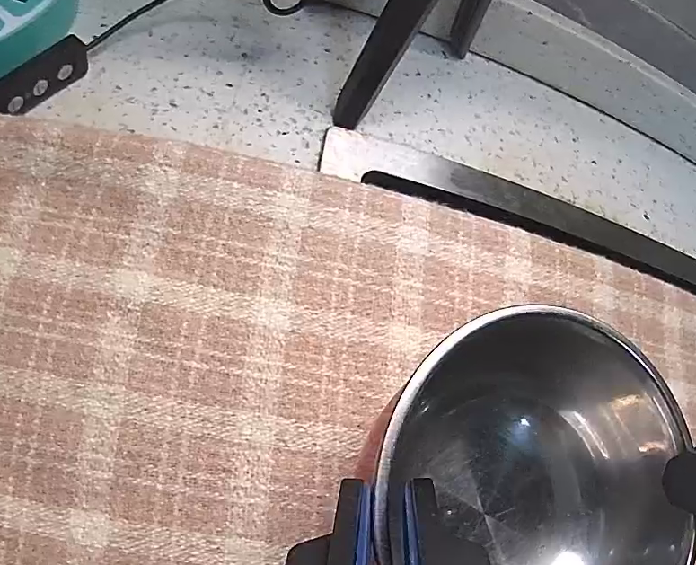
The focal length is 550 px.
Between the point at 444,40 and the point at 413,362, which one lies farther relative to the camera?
the point at 444,40

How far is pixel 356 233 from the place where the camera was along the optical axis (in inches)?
8.15

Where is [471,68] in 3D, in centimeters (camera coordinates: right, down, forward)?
(7.3, -13.3, 31.7)

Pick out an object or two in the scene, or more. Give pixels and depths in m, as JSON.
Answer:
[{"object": "pink checked cloth", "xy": [83, 339], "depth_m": 0.163}, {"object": "steel bowl", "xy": [541, 456], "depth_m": 0.164}]

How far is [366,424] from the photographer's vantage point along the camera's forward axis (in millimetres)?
179

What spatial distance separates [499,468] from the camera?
15.9 centimetres

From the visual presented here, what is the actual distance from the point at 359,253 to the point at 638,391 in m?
0.110

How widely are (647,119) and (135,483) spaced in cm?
37.9

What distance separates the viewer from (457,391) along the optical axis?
6.20 inches

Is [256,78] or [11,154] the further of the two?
[256,78]

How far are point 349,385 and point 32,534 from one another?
0.115 m

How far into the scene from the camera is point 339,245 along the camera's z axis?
0.203m

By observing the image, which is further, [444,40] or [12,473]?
[444,40]

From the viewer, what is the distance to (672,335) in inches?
9.52

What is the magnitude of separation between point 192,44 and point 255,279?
0.502 feet

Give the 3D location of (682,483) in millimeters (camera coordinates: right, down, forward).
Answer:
(101, 59, 137)

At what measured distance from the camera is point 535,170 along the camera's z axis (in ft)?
0.984

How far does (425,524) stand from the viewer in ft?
0.315
